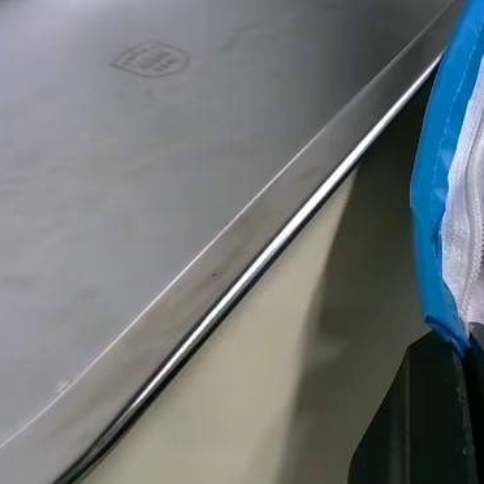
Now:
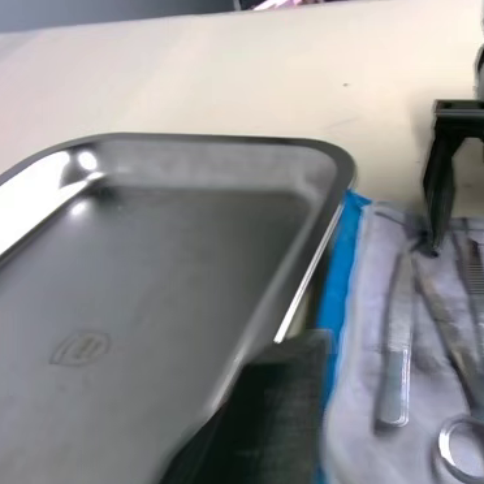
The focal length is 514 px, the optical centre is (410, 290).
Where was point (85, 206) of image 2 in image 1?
out of view
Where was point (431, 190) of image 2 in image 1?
out of view
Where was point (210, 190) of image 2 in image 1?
out of view
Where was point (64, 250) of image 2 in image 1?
out of view
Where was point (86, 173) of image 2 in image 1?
out of view
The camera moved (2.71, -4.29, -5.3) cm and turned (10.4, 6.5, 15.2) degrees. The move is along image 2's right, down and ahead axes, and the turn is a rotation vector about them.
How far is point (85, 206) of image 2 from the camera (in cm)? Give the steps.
In image 1: out of view, so can't triangulate
Estimated depth ≈ 31.6 cm
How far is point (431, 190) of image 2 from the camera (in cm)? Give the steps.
In image 1: out of view, so can't triangulate
Estimated depth ≈ 24.8 cm
